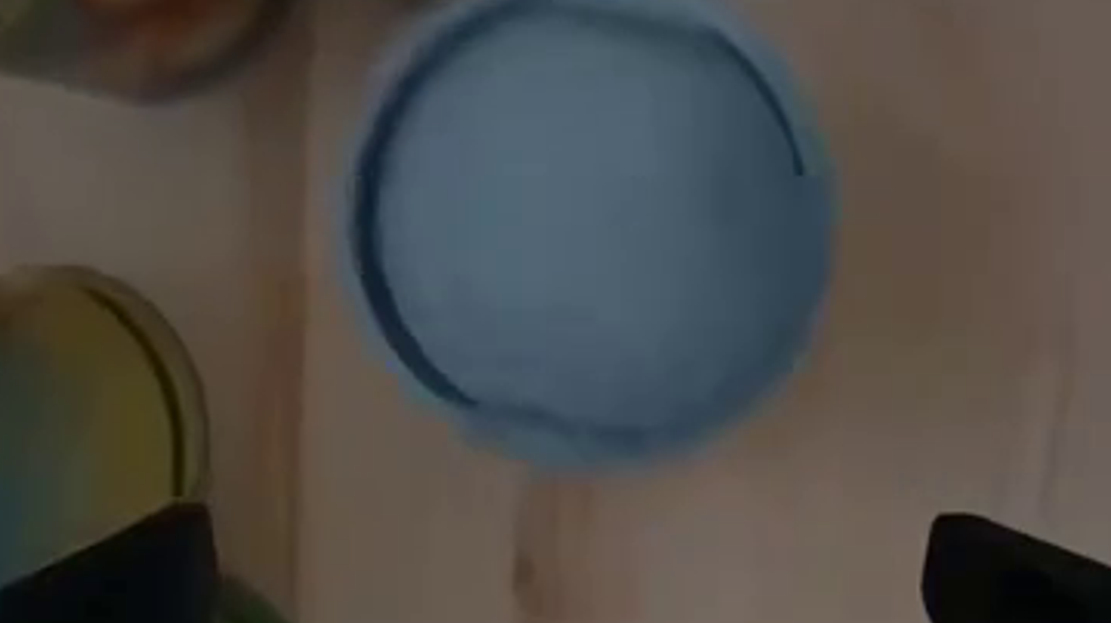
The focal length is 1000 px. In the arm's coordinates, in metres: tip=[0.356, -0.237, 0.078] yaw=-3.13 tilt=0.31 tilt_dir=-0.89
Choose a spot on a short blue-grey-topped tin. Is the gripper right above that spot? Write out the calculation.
Short blue-grey-topped tin: pixel (590, 189)
Going straight down, the gripper lands at: (645, 451)
Error right in the picture ≈ -0.004 m
Error up in the picture ≈ 0.043 m
Picture right, in the arm's axes = (cos(yaw), sin(yaw)) = (cos(-3.13), sin(-3.13)) = (-1.000, -0.012)
Picture up, in the arm's axes = (-sin(yaw), cos(yaw)) = (0.012, -1.000)
Move = error right × picture right + error up × picture up = -0.004 × (-1.000, -0.012) + 0.043 × (0.012, -1.000) = (0.005, -0.043) m
New position = tip + move = (0.356, -0.237) + (0.005, -0.043) = (0.361, -0.280) m
Distance to move = √(0.005² + (-0.043)²) = 0.043 m
Lined up (within 0.02 m)? 0.043 ≥ 0.02, so no
